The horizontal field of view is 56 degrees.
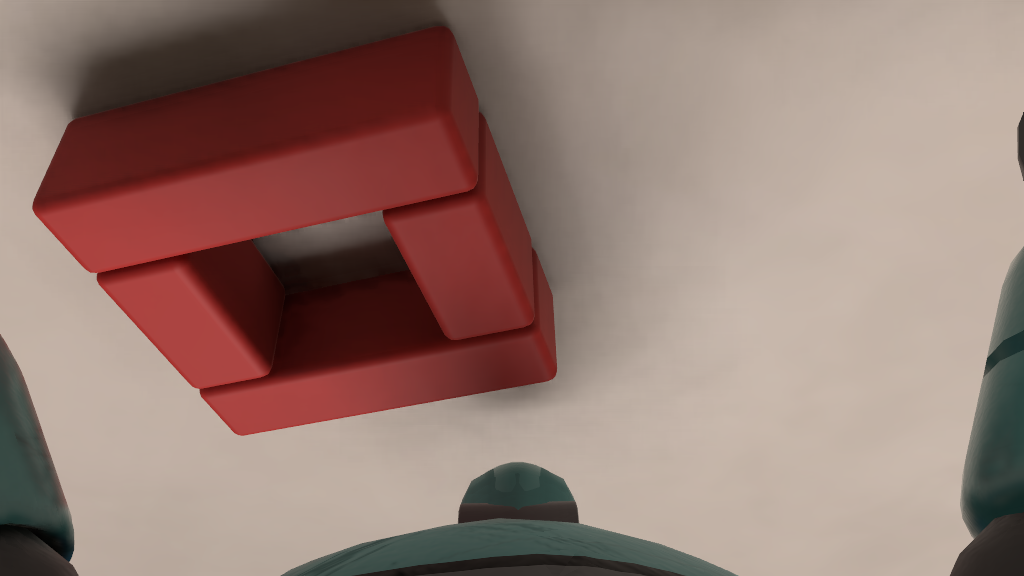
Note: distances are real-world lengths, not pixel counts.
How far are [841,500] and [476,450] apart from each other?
0.300 ft

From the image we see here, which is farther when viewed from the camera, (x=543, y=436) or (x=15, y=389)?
(x=543, y=436)

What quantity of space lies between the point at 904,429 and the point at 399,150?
142 millimetres

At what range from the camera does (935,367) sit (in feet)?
0.63

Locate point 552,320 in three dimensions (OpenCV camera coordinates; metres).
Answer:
(0.007, 0.006, 0.166)

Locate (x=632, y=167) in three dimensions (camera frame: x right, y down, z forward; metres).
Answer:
(0.019, -0.019, 0.152)

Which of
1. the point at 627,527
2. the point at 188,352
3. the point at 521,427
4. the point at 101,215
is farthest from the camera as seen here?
the point at 627,527

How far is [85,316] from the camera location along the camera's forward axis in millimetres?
177

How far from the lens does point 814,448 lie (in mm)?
215

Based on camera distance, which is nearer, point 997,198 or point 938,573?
point 997,198

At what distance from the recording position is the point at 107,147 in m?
0.13

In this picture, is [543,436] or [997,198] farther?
[543,436]

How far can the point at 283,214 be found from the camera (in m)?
0.13

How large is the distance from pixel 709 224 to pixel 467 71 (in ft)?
0.17

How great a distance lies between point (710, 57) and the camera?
13.7 cm

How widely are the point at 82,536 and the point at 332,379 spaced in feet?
0.40

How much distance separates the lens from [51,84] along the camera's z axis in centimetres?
13.8

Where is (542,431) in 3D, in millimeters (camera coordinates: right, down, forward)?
(7, 31, 208)

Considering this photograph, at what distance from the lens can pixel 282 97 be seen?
12.9 centimetres

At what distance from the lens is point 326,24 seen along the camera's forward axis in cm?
13.1

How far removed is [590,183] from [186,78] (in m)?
0.06

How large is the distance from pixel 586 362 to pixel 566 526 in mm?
150

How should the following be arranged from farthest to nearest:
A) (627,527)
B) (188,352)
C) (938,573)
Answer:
(938,573) → (627,527) → (188,352)
